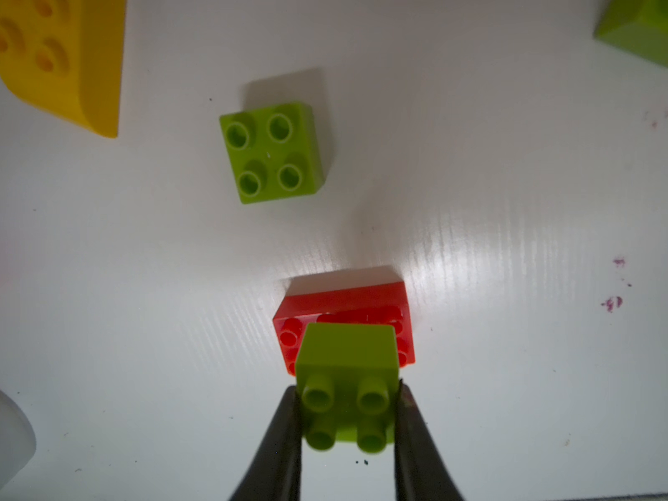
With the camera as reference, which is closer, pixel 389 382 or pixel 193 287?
pixel 389 382

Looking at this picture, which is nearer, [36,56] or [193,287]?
[36,56]

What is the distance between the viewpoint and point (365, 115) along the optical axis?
0.119m

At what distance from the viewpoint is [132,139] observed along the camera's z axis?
13.4 centimetres

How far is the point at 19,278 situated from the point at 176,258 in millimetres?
95

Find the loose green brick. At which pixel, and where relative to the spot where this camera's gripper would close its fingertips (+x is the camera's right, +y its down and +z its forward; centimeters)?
(272, 151), offset (-2.9, -8.5, 1.5)

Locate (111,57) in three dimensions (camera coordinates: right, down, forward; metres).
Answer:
(-0.090, -0.073, 0.117)

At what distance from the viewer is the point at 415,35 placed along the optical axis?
0.353 ft

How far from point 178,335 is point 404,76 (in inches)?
6.72

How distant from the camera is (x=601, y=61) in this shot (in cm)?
10.2

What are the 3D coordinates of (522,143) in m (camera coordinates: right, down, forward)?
(0.080, -0.042, 0.114)

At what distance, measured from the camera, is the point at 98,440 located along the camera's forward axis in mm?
202

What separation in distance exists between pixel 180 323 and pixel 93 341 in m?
0.058

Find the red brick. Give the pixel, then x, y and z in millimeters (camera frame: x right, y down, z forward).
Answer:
(343,299), at (5, 22, 137)

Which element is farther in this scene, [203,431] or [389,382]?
[203,431]

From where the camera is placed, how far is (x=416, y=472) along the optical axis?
2.54 inches

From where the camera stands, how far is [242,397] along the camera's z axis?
0.176 metres

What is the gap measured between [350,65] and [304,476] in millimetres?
228

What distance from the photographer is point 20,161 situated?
5.63 inches
